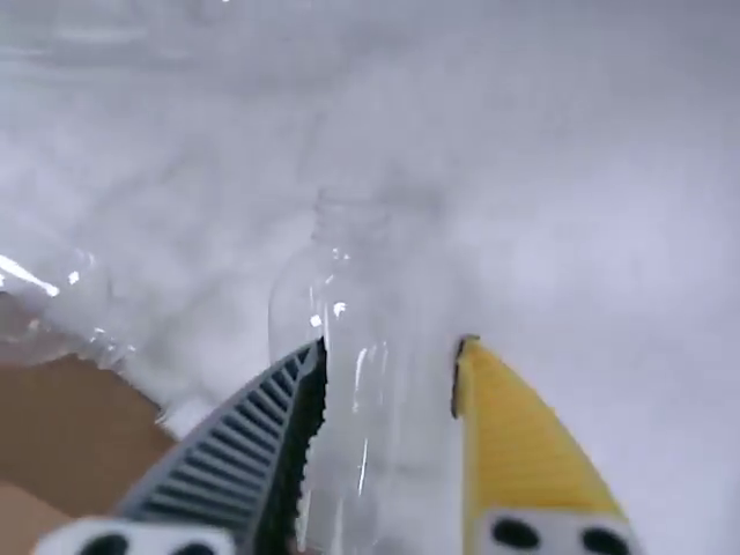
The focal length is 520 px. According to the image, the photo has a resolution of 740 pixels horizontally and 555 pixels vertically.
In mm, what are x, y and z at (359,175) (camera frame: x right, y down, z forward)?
(-4, -32, 160)

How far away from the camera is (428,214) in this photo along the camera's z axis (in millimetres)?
164

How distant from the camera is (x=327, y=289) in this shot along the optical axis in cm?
17.6

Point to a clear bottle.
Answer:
(376, 348)

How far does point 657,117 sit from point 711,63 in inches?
0.75

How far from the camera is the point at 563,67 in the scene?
0.476 feet

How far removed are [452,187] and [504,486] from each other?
0.094 metres

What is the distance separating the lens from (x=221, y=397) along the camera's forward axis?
19.4cm

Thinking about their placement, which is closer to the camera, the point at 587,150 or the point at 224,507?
the point at 224,507

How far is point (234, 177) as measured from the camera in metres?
0.162

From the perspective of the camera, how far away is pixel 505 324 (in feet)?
0.582

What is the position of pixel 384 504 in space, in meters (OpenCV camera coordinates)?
(0.006, 0.093, 0.215)

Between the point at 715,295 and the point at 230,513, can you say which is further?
the point at 715,295

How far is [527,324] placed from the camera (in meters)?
0.177

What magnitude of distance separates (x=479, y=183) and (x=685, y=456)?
0.132 m

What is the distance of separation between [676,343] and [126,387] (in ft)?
0.637

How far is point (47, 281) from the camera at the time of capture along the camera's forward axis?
7.08 inches
